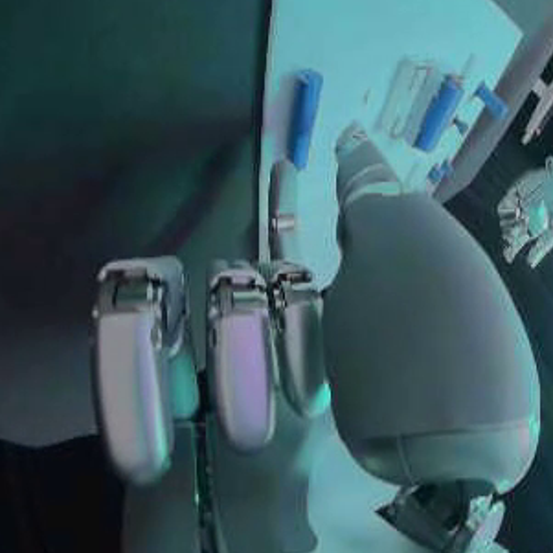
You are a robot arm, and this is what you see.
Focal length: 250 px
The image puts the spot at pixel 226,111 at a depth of 11.5cm.
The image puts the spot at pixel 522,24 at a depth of 14.0cm.
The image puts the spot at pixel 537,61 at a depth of 23.5cm.
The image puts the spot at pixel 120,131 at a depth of 9.5cm.
